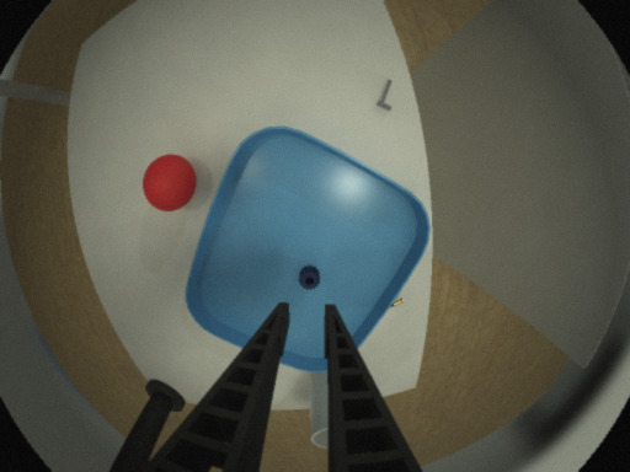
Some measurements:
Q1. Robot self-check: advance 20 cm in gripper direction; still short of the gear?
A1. no

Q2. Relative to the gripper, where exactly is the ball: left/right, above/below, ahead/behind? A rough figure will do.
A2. 12 cm to the left, 7 cm up, 7 cm forward

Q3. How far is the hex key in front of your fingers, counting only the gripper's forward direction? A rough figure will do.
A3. 13 cm

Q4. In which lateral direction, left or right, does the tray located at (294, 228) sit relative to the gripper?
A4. left

